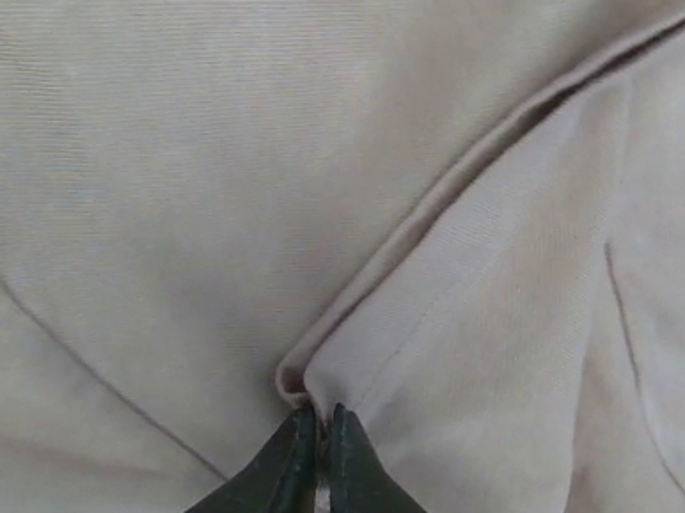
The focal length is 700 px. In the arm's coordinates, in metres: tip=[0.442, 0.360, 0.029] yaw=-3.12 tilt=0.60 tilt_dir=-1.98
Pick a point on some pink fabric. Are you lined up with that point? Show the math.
Pink fabric: pixel (318, 398)
Spot straight below the gripper: (315, 411)
Gap right in the image ≈ -0.001 m
Gap up in the image ≈ 0.006 m
Image right, in the arm's axes = (cos(yaw), sin(yaw)) = (cos(-3.12), sin(-3.12)) = (-1.000, -0.022)
Image up, in the arm's axes = (-sin(yaw), cos(yaw)) = (0.022, -1.000)
Move = gap right × image right + gap up × image up = -0.001 × (-1.000, -0.022) + 0.006 × (0.022, -1.000) = (0.001, -0.006) m
Goal = tip + move = (0.442, 0.360) + (0.001, -0.006) = (0.443, 0.354) m
Length of the move = √(0.001² + (-0.006)²) = 0.006 m
Lined up (within 0.02 m)? 0.006 < 0.02, so yes
